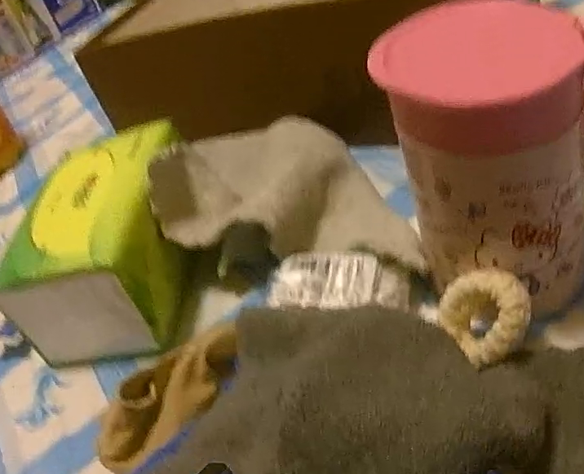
Of the surface at (509, 77) and the surface at (73, 222), the one sitting further away is the surface at (73, 222).
The surface at (223, 288) appears at a camera distance of 14.9 inches.
With the surface at (371, 425) set to zero depth, the surface at (38, 45) sits at 32.3 inches.
The estimated depth of the surface at (295, 435) from the camera is 7.9 inches.
The camera's distance to the surface at (261, 128) comes out to 18.4 inches.
